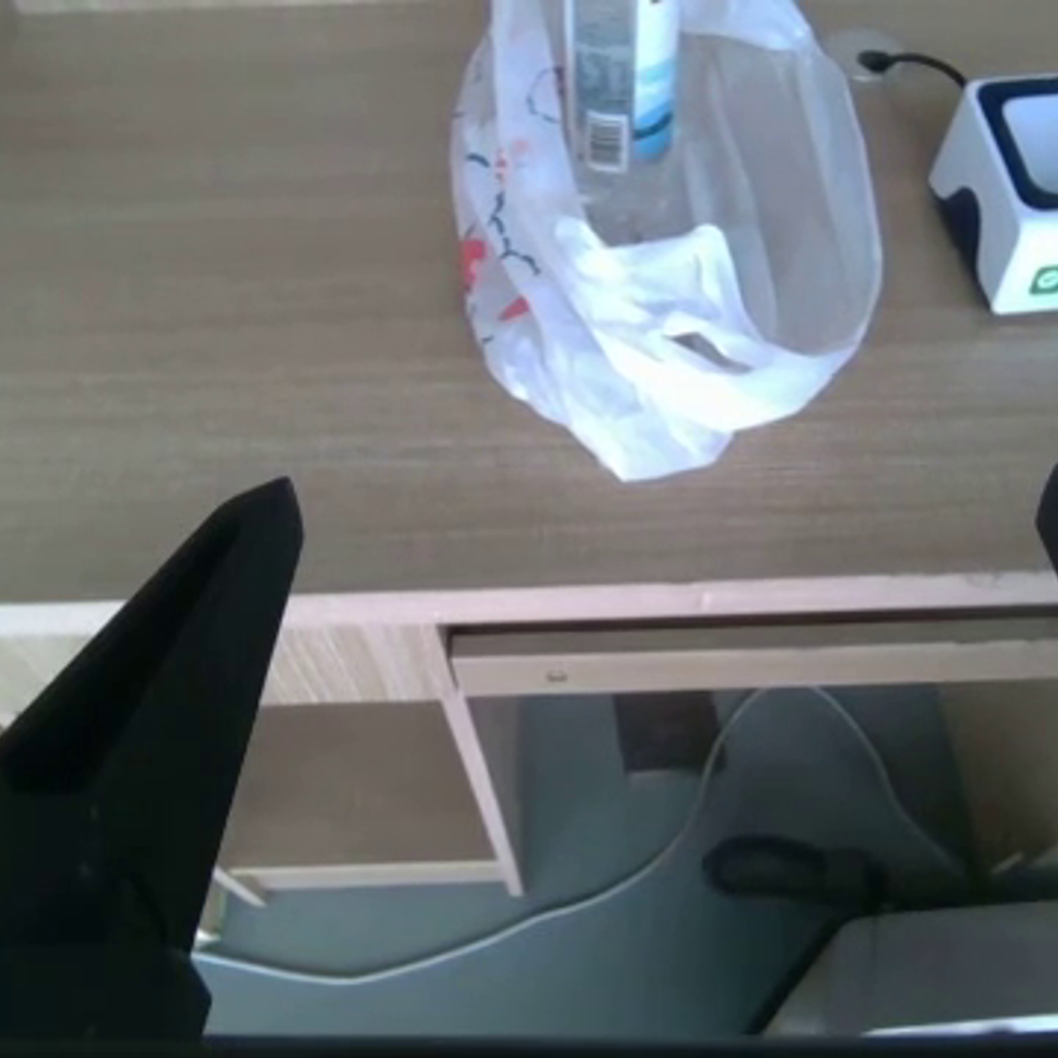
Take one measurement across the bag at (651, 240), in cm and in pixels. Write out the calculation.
Physical span ~ 20.6 cm
Edges: (462, 240), (880, 240)
Span in pixels = 880 - 462 = 418 px
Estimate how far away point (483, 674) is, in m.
0.517
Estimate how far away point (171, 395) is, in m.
0.467
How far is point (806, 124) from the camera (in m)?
0.516
